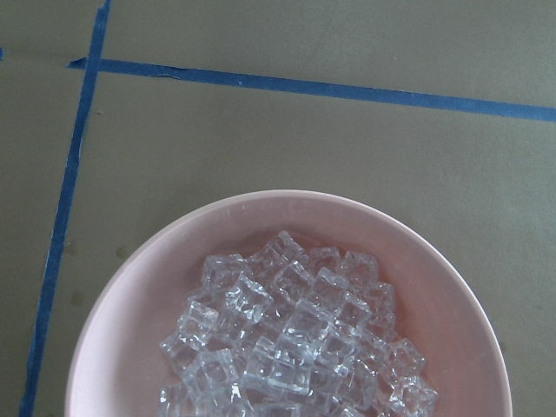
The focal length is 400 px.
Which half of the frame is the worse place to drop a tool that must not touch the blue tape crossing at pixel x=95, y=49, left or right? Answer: Left.
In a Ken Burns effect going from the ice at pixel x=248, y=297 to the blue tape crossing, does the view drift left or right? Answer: Left.
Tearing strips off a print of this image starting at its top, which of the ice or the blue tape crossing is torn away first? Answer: The blue tape crossing.
